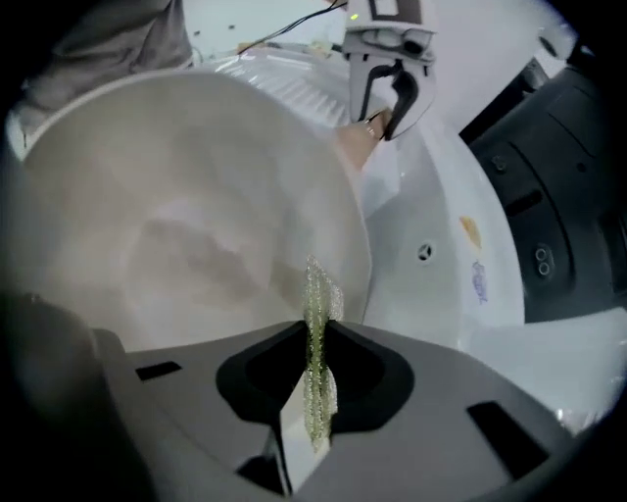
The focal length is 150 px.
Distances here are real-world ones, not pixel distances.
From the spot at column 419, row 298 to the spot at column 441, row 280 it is 1 inch.
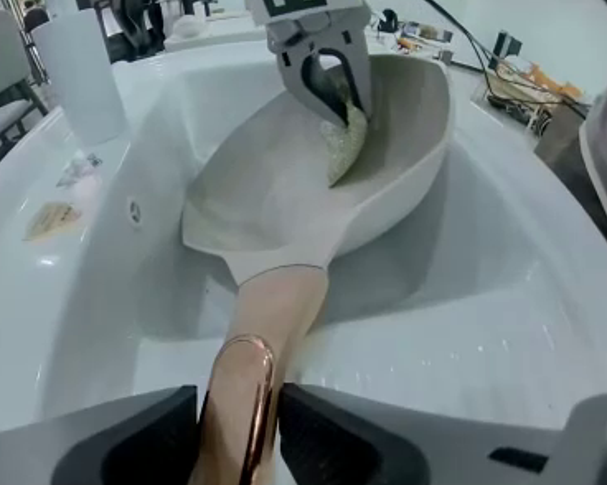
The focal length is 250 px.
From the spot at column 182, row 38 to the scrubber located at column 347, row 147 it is 29 inches.
